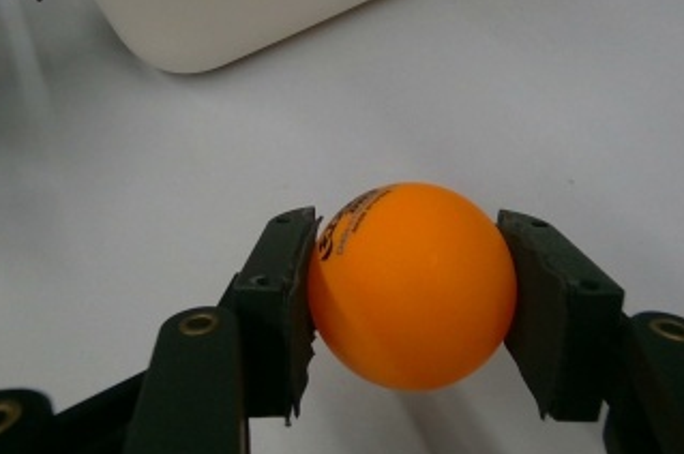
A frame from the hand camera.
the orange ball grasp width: 37 mm
